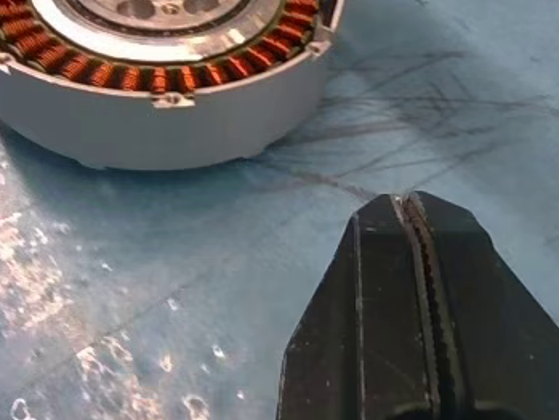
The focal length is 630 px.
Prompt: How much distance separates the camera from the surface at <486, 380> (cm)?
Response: 6.2 centimetres

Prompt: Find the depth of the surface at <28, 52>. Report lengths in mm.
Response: 143 millimetres

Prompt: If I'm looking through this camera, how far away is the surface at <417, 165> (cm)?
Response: 16.8 centimetres

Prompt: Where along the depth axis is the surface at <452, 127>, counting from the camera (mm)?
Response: 177 millimetres

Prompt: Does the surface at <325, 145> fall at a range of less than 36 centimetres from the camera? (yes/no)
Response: yes

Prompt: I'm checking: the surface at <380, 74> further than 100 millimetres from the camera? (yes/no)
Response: yes

